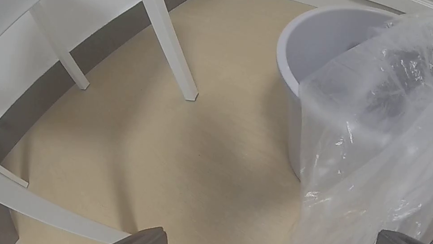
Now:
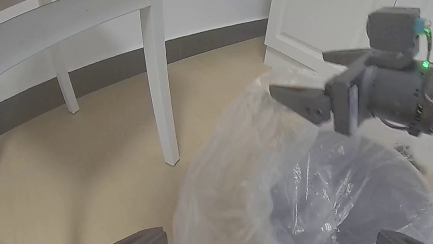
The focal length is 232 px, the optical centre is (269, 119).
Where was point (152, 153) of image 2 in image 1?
[171, 96]
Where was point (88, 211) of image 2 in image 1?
[127, 165]
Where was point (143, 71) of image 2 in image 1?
[140, 26]
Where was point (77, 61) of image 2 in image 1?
[74, 39]
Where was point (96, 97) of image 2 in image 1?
[102, 67]
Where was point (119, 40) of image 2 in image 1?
[109, 5]
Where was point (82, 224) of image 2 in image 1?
[124, 178]
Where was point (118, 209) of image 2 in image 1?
[154, 154]
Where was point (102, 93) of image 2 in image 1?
[107, 63]
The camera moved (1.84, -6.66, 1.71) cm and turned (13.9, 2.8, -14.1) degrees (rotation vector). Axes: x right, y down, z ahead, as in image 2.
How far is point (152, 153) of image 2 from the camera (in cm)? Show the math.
Match in image 1: (171, 96)
Lens distortion: too large to triangulate
Estimated depth ≈ 51.1 cm
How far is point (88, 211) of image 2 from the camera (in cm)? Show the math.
Match in image 1: (127, 165)
Lens distortion: too large to triangulate
Estimated depth ≈ 37.1 cm
